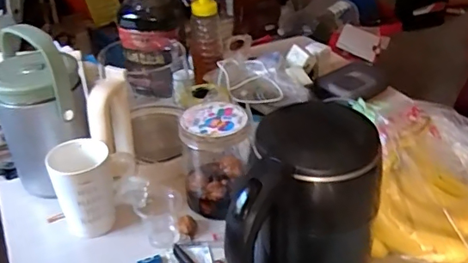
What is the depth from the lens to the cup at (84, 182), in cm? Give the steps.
Edge pixels: (74, 139), (89, 238)
Physical span parallel to the image plane ≈ 14.5 cm
Apparent span = √((89 - 74)² + (238 - 139)²) = 100 px
Focal length ≈ 510 px
Depth = focal length × physical span / apparent span = 510 × 14.5 / 100 = 74.0 cm
